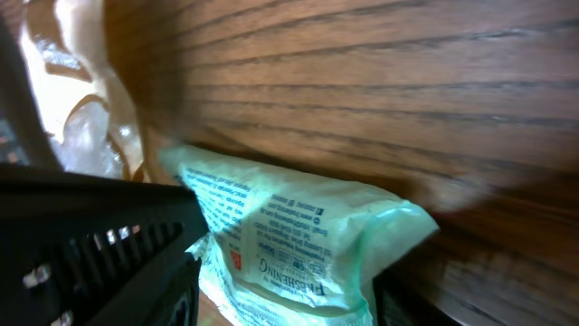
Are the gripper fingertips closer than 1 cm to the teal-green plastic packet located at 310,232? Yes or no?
no
